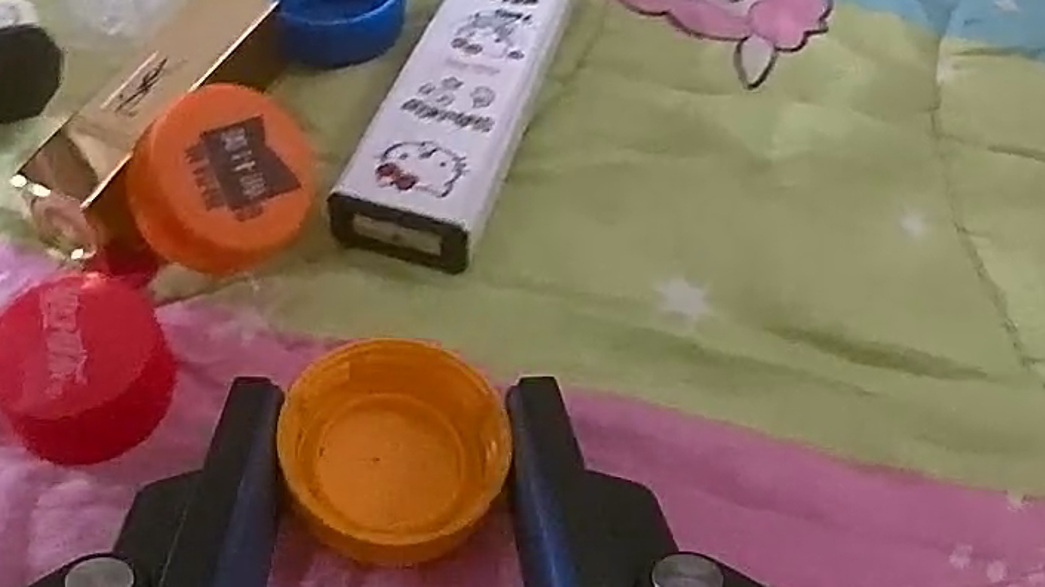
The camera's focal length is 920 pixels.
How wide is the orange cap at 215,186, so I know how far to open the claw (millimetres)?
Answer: 31 mm
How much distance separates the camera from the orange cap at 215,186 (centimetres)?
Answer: 14 cm
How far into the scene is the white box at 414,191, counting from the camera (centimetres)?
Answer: 15 cm
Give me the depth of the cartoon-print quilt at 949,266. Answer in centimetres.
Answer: 15 cm
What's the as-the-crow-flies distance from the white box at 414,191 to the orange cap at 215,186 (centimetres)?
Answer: 3 cm
